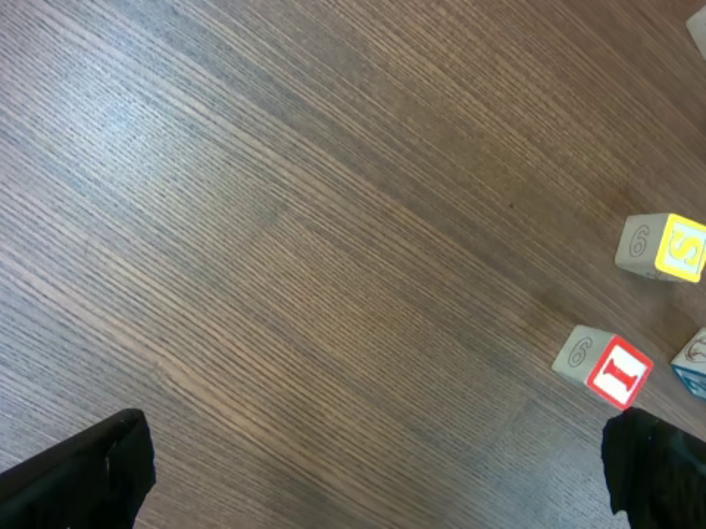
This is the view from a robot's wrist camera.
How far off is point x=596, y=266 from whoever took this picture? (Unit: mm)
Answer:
257 mm.
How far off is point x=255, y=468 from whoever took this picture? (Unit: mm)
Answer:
234 mm.
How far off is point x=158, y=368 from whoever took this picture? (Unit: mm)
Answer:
226 mm.
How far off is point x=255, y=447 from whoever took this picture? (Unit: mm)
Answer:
233 mm.
